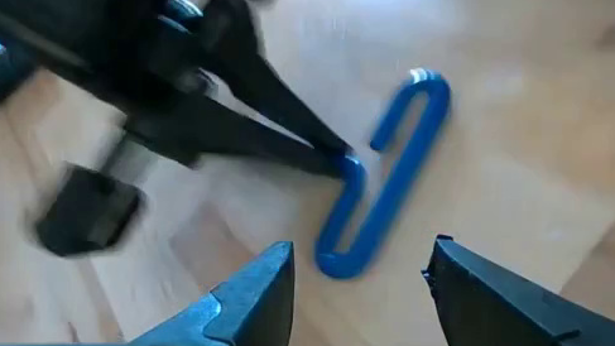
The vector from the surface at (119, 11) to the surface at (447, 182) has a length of 0.14 m.
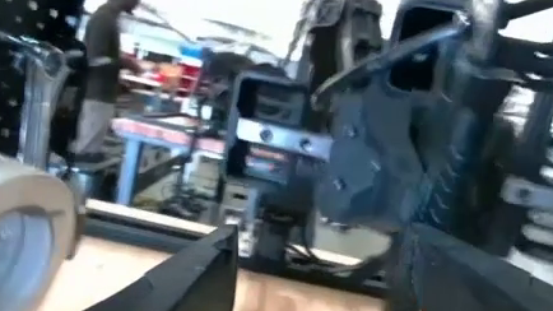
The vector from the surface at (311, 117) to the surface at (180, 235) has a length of 0.53 m.
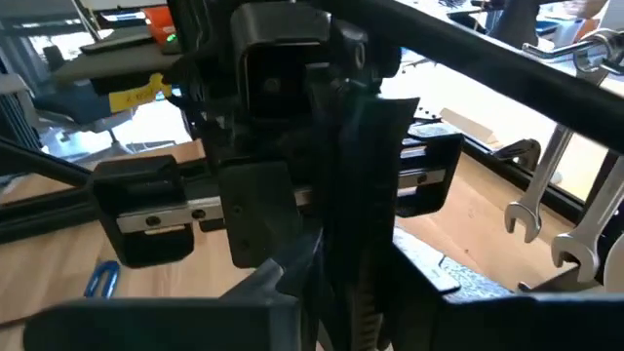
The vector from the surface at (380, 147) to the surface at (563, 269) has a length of 0.35 m.
